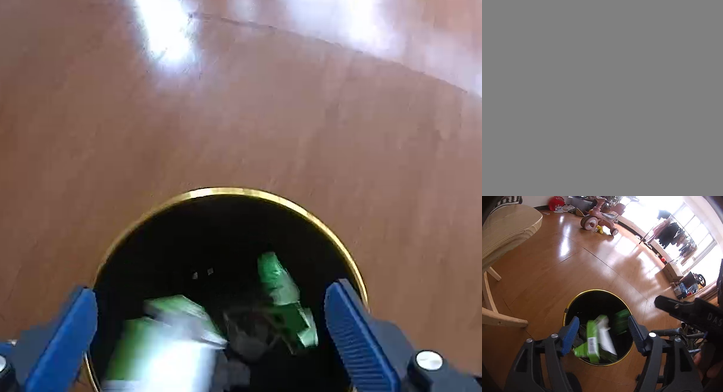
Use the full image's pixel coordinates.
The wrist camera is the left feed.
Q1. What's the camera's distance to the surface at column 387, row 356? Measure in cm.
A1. 8.0 cm

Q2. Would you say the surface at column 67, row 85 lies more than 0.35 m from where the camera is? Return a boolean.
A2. True

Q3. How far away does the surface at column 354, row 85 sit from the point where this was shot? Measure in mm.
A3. 687 mm

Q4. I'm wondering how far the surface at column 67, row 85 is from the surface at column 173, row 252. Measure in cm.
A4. 60.6 cm

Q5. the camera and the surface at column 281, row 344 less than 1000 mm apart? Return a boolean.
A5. True

